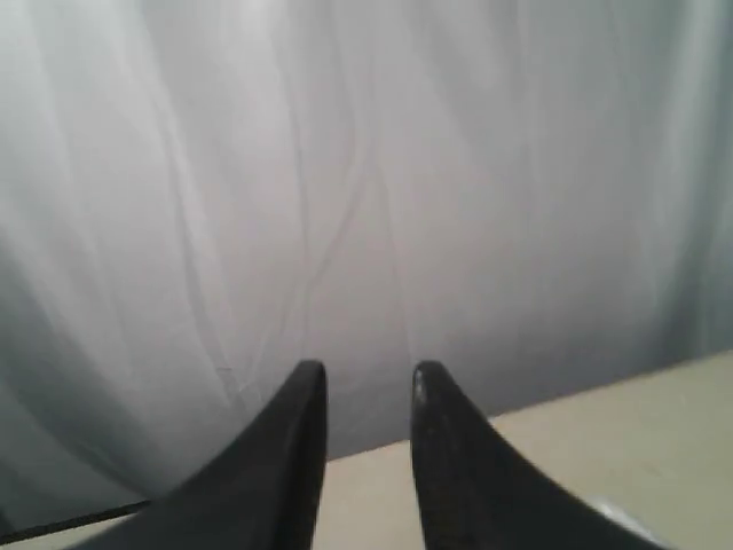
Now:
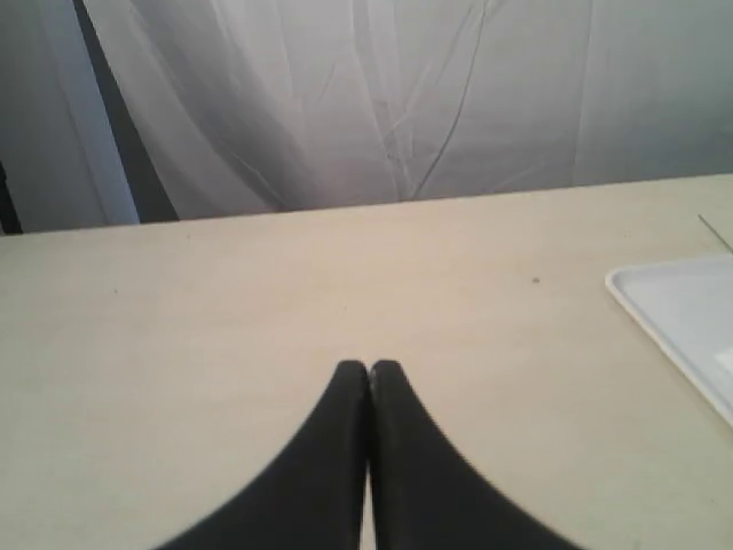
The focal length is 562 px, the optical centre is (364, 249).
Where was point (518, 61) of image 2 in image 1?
[346, 318]
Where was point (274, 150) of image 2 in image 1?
[113, 431]
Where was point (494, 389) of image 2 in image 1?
out of view
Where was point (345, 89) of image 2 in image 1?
[186, 362]
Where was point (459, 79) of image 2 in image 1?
[297, 339]
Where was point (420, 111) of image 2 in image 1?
[264, 371]
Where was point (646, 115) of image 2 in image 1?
[462, 349]
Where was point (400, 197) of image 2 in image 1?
hidden
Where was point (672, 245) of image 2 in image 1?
hidden
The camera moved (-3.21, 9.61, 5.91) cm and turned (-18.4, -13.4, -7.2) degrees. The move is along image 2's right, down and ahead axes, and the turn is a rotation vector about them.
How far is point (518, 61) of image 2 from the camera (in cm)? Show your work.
In image 1: (346, 318)
Lens distortion: small
With the camera's turn undone = (346, 318) rotated by (18.4, 13.4, 7.2) degrees = (483, 141)
Parallax in y = 141 − 61 = 80 px
Pixels from centre = 141 − 249 = -108 px
Depth = (focal length × move down − pixels from centre × move ahead) ÷ parallax = (562 × 9.61 − (-108) × 5.91) ÷ 80 = (5400.82 − (-638.28)) ÷ 80 = 6039.1 ÷ 80 = 75.5 cm
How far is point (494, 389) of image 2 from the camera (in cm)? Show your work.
In image 1: out of view, so can't triangulate
Depth ≈ 41.4 cm
